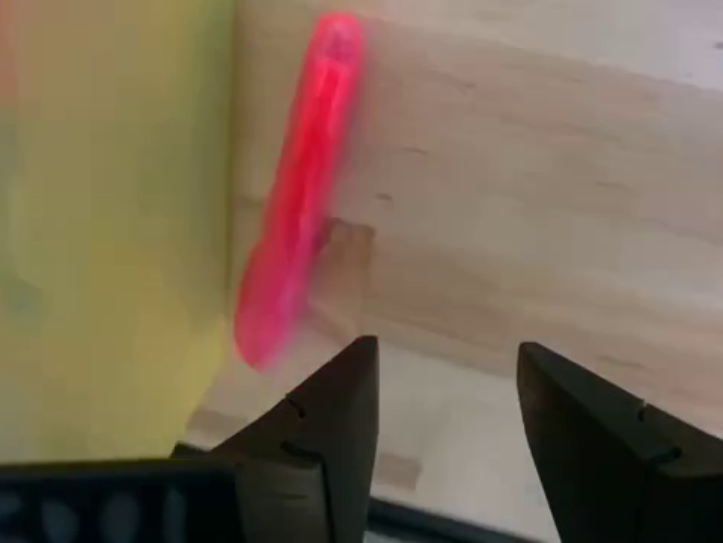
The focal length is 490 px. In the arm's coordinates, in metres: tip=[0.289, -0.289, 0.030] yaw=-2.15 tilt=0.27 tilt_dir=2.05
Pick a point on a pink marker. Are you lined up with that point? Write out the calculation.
Pink marker: at (285, 254)
Spot straight below the gripper: (457, 314)
Error right in the image ≈ -0.043 m
Error up in the image ≈ 0.015 m
Image right, in the arm's axes = (cos(yaw), sin(yaw)) = (cos(-2.15), sin(-2.15)) = (-0.547, -0.837)
Image up, in the arm's axes = (-sin(yaw), cos(yaw)) = (0.837, -0.547)
Move = error right · image right + error up · image up = -0.043 · (-0.547, -0.837) + 0.015 · (0.837, -0.547) = (0.036, 0.028) m
New position = tip + move = (0.289, -0.289) + (0.036, 0.028) = (0.325, -0.261) m
Length of the move = √(0.036² + 0.028²) = 0.046 m
Lined up (within 0.02 m)? 0.046 ≥ 0.02, so no
